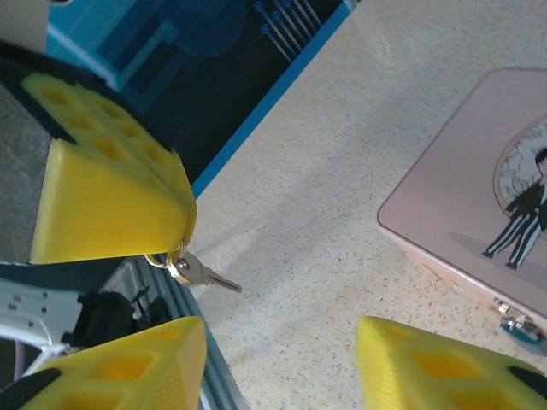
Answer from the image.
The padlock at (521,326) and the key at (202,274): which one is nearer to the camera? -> key
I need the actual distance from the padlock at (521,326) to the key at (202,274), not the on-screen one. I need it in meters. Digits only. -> 0.22
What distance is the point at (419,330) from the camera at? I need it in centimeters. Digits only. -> 8
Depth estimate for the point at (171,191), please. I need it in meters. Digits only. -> 0.10
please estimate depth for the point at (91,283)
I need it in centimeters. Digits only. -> 74
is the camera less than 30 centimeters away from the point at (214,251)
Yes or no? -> No.
